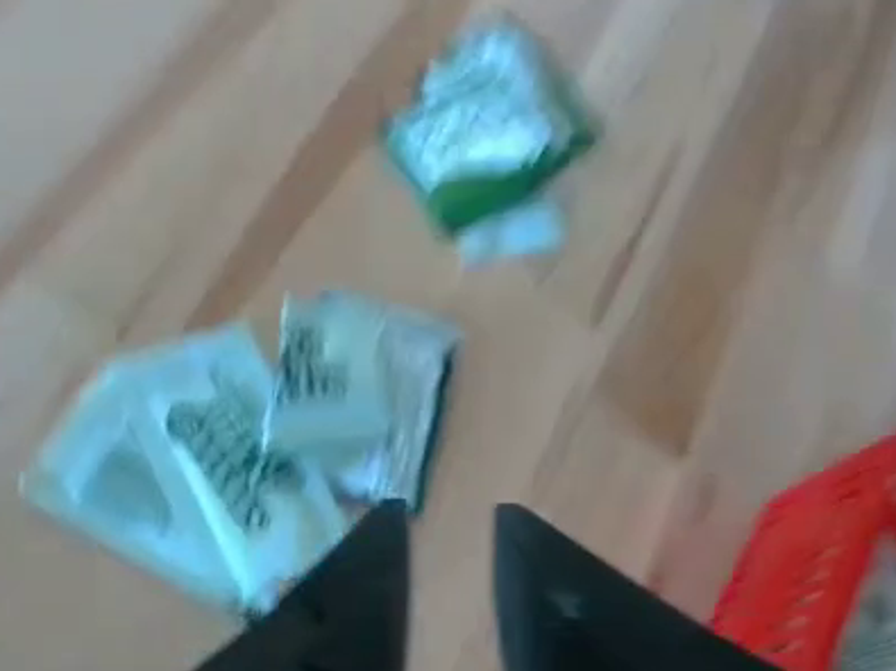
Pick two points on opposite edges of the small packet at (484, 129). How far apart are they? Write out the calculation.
True size ≈ 5.3 cm
Opposite edges: (435, 62), (533, 195)
Size in pixels = √((533 - 435)² + (195 - 62)²) = 165 px
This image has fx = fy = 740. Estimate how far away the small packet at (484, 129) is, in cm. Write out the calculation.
Depth = focal length × true size / size in pixels = 740 × 5.3 / 165 = 23.8 cm
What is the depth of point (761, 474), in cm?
23.9
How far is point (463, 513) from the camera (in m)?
0.194
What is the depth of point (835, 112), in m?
0.317
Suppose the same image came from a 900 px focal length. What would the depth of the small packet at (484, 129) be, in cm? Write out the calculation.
Depth = focal length × true size / size in pixels = 900 × 5.3 / 165 = 28.9 cm
